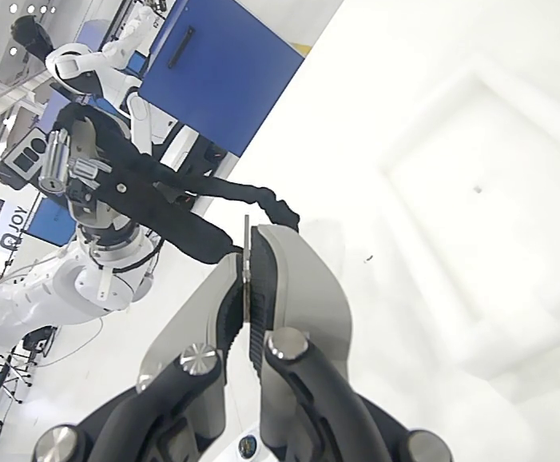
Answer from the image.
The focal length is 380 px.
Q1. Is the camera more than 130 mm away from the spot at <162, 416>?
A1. No

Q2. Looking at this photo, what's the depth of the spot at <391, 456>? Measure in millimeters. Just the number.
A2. 71

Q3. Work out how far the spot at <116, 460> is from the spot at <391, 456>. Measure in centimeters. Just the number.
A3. 4.9

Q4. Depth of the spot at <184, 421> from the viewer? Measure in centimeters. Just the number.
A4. 7.4

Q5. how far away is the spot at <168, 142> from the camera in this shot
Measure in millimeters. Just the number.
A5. 2228

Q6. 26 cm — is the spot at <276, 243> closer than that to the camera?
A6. Yes

